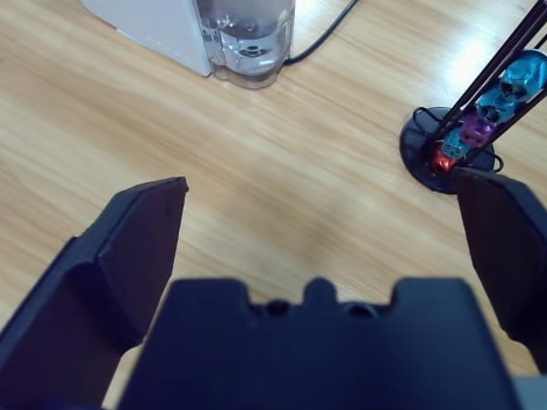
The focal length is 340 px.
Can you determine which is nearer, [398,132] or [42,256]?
[42,256]

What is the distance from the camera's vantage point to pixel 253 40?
0.332 m

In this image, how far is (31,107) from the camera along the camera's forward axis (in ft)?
1.293

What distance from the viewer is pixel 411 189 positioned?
0.364 metres

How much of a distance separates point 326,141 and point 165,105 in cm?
18.2

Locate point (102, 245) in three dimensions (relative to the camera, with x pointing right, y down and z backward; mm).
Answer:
(-38, 9, -83)

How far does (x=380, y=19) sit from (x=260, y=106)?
0.210 m

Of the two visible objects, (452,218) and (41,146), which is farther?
(41,146)

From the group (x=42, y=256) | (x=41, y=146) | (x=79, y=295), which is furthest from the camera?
(x=41, y=146)

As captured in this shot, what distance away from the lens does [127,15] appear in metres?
0.381

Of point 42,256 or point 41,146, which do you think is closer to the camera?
point 42,256

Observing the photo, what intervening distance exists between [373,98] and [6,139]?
395mm

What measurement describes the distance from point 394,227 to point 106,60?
37.1 centimetres

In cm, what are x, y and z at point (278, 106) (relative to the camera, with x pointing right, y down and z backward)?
(0.6, -11.4, -39.7)

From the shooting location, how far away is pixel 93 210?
0.358 m

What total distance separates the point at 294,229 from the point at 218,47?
7.86 inches

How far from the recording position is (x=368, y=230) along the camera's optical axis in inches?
13.76

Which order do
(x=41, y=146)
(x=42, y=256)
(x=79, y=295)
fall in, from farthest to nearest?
(x=41, y=146) → (x=42, y=256) → (x=79, y=295)

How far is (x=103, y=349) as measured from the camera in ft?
0.291

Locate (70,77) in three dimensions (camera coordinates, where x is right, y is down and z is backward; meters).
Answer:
(-0.222, -0.141, -0.406)

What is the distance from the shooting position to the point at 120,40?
16.65 inches

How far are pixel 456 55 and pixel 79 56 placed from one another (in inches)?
18.03

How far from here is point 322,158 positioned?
14.80 inches
